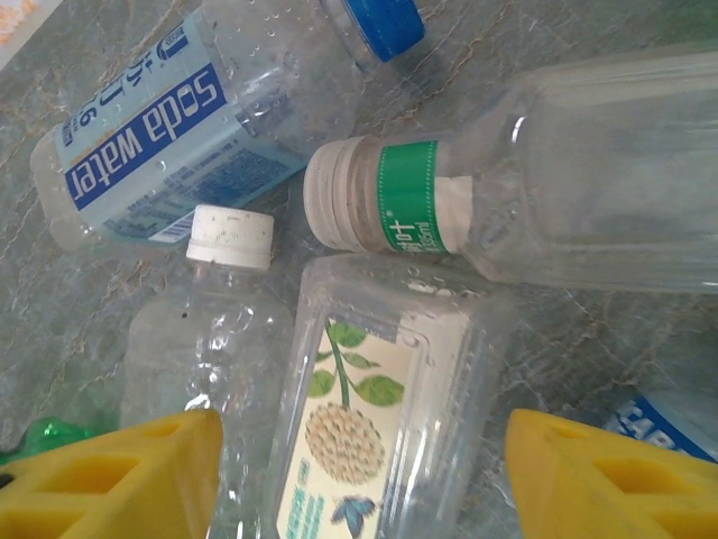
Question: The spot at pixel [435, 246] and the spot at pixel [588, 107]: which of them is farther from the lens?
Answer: The spot at pixel [435, 246], I'd say.

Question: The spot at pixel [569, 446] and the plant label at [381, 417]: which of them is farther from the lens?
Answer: The plant label at [381, 417], I'd say.

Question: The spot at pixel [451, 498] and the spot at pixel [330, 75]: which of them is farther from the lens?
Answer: The spot at pixel [330, 75], I'd say.

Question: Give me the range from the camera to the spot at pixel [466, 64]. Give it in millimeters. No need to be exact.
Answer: The spot at pixel [466, 64] sits about 167 millimetres away.

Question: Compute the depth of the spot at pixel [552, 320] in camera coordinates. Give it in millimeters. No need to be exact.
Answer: It's 155 millimetres away.

